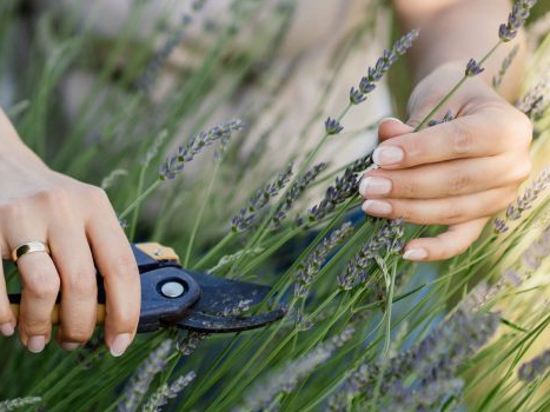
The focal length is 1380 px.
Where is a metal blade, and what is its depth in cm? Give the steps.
Position in the image: (226, 305)
Endpoints: (174, 320), (285, 310)
Size in the image = √((285 − 174)² + (320 − 310)²) = 111 px
Physical size ≈ 6.2 cm
Distance = focal length × physical size ÷ size in the image = 1380 × 6.2 ÷ 111 = 77.1 cm
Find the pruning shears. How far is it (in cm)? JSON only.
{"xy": [159, 299], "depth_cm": 76.4}
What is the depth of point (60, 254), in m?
0.75
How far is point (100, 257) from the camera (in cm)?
75.4
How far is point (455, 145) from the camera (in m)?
0.76
